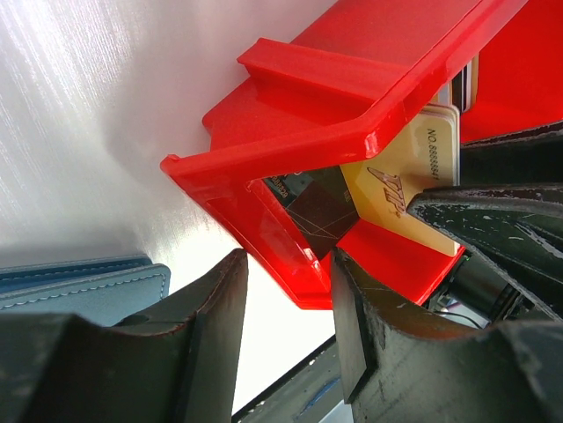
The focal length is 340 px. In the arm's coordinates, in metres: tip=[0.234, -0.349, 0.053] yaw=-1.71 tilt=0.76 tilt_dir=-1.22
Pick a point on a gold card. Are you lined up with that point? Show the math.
Gold card: at (419, 160)
Where the gripper would land if it went straight down: (288, 256)
Error right in the picture ≈ 0.037 m
Error up in the picture ≈ 0.045 m
Picture right, in the arm's axes = (cos(yaw), sin(yaw)) = (cos(-1.71), sin(-1.71)) = (-0.139, -0.990)
Picture up, in the arm's axes = (-sin(yaw), cos(yaw)) = (0.990, -0.139)
Move = error right * picture right + error up * picture up = 0.037 * (-0.139, -0.990) + 0.045 * (0.990, -0.139) = (0.039, -0.043) m
Target = tip + move = (0.234, -0.349) + (0.039, -0.043) = (0.273, -0.392) m
Length of the move = sqrt(0.039^2 + (-0.043)^2) = 0.058 m
Lined up (within 0.02 m)? 0.058 >= 0.02, so no
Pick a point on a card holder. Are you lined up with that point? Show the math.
Card holder: at (104, 291)
Where the gripper would land if it went straight down: (288, 256)
Error right in the picture ≈ -0.068 m
Error up in the picture ≈ 0.005 m, after correcting for the viewing angle (in raw pixels, the point is below the landing spot)
Picture right, in the arm's axes = (cos(yaw), sin(yaw)) = (cos(-1.71), sin(-1.71)) = (-0.139, -0.990)
Picture up, in the arm's axes = (-sin(yaw), cos(yaw)) = (0.990, -0.139)
Move = error right * picture right + error up * picture up = -0.068 * (-0.139, -0.990) + 0.005 * (0.990, -0.139) = (0.014, 0.067) m
Target = tip + move = (0.234, -0.349) + (0.014, 0.067) = (0.248, -0.282) m
Length of the move = sqrt(0.014^2 + 0.067^2) = 0.068 m
Lined up (within 0.02 m)? 0.068 >= 0.02, so no
